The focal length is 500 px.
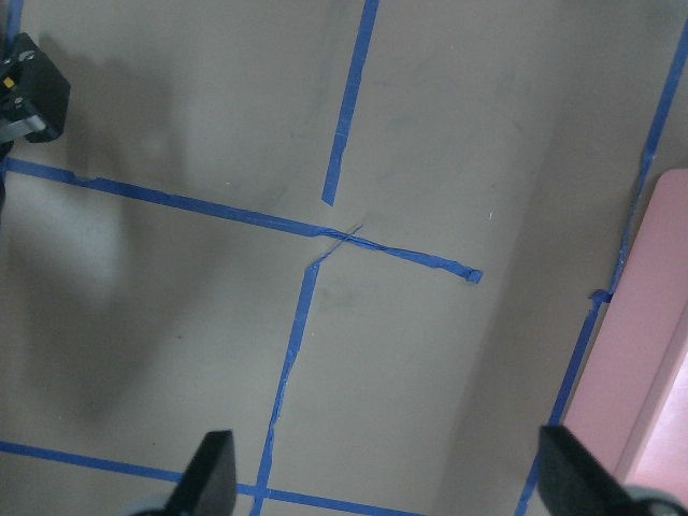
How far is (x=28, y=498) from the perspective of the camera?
1.408 feet

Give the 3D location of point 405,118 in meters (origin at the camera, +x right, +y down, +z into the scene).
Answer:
(0.045, -0.106, 0.376)

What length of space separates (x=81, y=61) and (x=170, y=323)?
0.204 m

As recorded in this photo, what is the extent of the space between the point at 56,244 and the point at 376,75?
27.6 cm

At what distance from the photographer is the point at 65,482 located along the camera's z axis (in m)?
0.428

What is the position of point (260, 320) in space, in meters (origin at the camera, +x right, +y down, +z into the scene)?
(-0.069, 0.049, 0.405)

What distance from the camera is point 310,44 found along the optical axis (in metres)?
0.362

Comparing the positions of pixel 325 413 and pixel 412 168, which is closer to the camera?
pixel 412 168

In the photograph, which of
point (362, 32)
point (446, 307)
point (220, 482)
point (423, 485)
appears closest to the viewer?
point (220, 482)

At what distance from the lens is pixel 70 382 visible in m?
0.409

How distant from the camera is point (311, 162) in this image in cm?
38.0

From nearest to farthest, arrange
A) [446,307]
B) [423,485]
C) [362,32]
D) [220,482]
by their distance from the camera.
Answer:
[220,482] < [362,32] < [446,307] < [423,485]

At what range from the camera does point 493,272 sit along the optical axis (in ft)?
1.331

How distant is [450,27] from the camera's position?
36.4cm

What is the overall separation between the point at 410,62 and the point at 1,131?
0.268 metres

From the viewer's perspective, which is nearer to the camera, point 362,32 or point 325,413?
point 362,32

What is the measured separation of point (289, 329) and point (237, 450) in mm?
120

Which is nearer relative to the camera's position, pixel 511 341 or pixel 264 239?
pixel 264 239

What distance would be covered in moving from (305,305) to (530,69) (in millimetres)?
250

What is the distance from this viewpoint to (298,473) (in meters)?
0.436

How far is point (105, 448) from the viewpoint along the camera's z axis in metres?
0.423

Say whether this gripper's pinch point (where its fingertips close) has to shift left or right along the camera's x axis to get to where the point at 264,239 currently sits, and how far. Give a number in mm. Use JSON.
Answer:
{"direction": "left", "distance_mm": 75}

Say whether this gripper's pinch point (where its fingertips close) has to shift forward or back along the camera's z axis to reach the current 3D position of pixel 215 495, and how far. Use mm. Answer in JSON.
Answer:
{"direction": "back", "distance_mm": 36}

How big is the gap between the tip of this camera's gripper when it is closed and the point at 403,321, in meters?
0.253

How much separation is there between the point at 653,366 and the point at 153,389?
0.379m

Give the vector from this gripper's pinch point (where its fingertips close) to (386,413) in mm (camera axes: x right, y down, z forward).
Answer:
(23, 74, 268)

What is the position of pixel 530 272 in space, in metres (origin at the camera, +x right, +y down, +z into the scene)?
(0.151, 0.010, 0.407)
